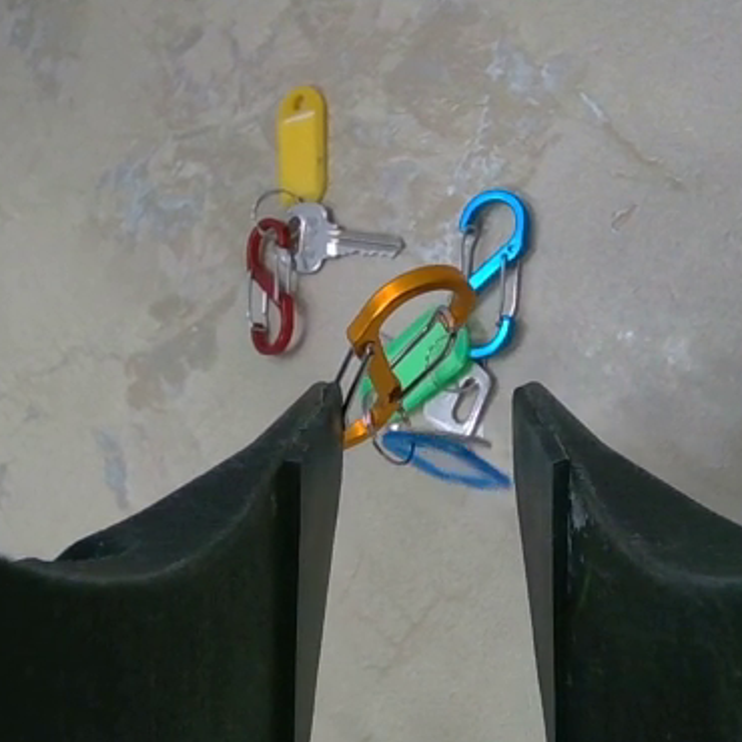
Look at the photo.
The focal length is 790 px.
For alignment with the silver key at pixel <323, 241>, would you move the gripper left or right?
Left
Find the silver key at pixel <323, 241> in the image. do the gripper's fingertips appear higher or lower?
Lower
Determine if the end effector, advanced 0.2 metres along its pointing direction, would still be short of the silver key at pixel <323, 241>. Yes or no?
No
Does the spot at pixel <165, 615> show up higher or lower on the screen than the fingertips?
Lower
